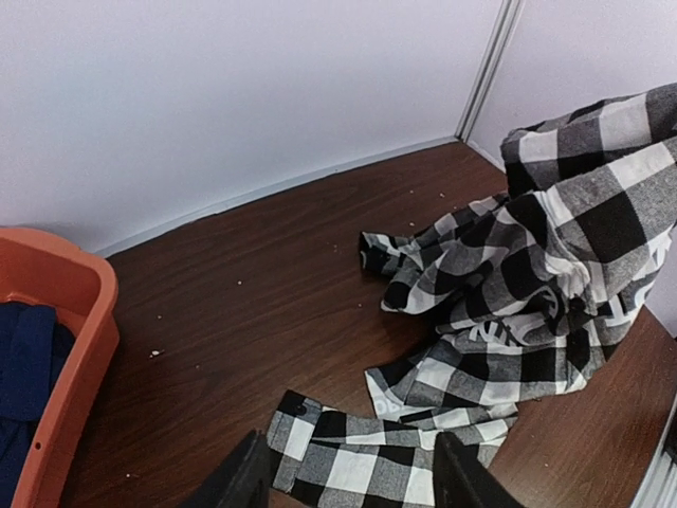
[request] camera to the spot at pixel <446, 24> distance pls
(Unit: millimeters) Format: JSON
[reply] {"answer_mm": 544}
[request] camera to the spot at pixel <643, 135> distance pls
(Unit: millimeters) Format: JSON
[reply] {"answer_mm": 174}
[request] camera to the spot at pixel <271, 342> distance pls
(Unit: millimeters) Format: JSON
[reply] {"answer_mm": 394}
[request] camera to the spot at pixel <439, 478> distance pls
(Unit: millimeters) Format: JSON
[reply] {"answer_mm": 83}
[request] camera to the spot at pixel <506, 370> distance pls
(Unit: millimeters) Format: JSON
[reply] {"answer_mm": 337}
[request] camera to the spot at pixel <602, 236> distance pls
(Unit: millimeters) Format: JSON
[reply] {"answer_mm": 190}
